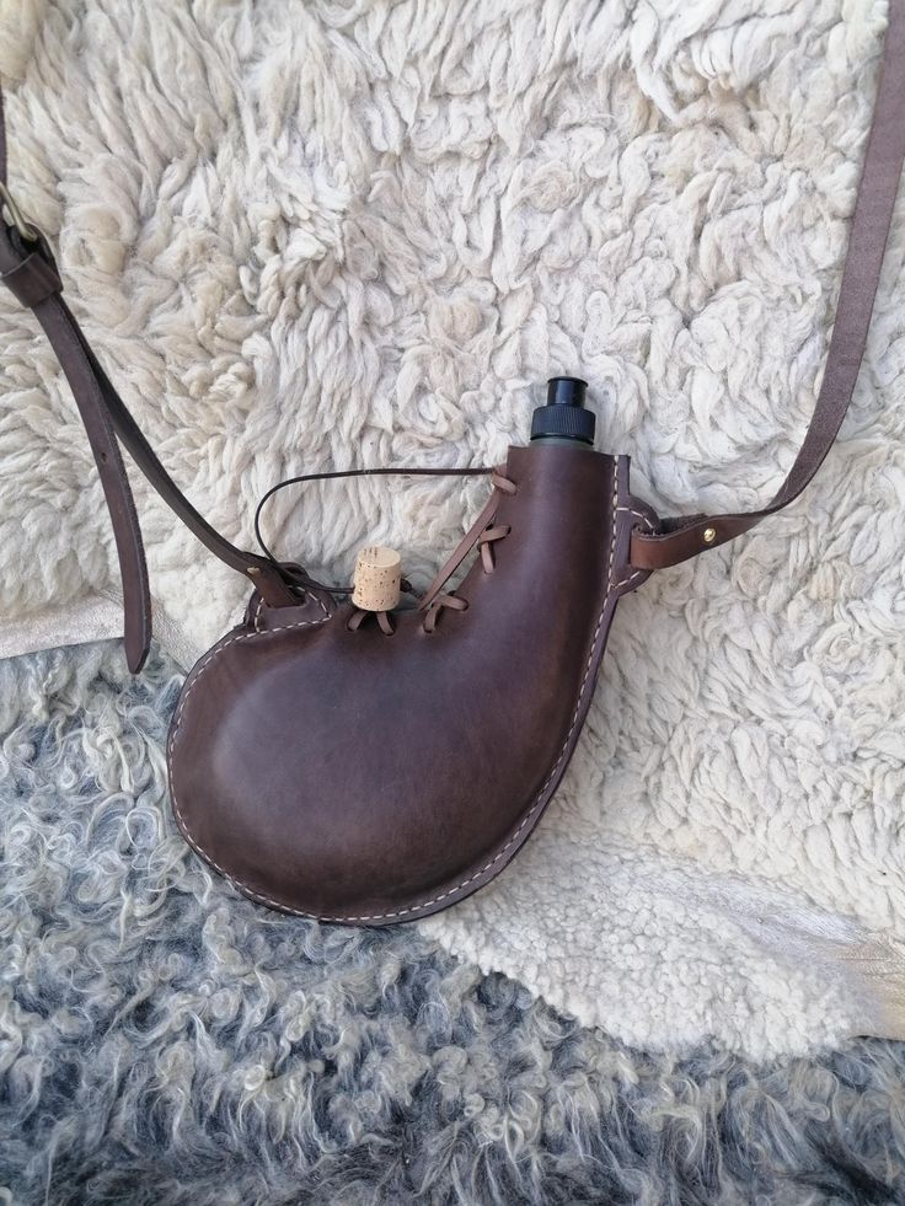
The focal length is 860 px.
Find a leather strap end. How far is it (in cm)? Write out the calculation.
Pixel: (686, 540)
Edges: (628, 558), (759, 516)
Size in the image = sqrt((759 - 628)^2 + (558 - 516)^2) = 138 px
True size: about 5.9 cm
Distance from the camera = focal length * true size / size in the image = 860 * 5.9 / 138 = 36.8 cm
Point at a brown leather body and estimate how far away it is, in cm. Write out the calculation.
Pixel: (408, 716)
Edges: (220, 871), (637, 520)
Size in the image = sqrt((637 - 220)^2 + (871 - 520)^2) = 545 px
True size: about 24.6 cm
Distance from the camera = focal length * true size / size in the image = 860 * 24.6 / 545 = 38.8 cm
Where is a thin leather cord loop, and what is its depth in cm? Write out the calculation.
Pixel: (338, 473)
Edges: (260, 542), (491, 469)
Size in the image = sqrt((491 - 260)^2 + (542 - 469)^2) = 242 px
True size: about 11.6 cm
Distance from the camera = focal length * true size / size in the image = 860 * 11.6 / 242 = 41.2 cm
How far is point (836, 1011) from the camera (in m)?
0.40
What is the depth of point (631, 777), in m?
0.44
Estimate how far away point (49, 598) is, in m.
0.43
